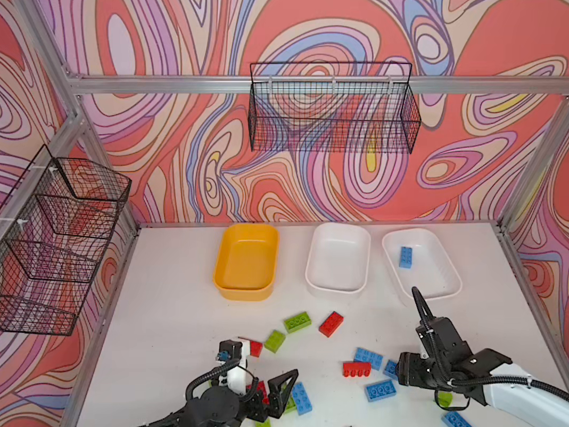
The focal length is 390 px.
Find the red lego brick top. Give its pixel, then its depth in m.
(328, 327), 0.991 m
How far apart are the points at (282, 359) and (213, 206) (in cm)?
55.7
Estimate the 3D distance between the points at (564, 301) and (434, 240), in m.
0.36
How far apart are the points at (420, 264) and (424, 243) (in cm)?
7.0
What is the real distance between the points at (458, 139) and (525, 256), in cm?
43.4
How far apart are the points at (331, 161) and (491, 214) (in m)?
0.58
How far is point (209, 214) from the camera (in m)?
1.26
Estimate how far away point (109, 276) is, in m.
1.15
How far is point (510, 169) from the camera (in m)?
1.15
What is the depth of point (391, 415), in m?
0.86
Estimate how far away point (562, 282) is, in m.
1.01
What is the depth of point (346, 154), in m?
1.12
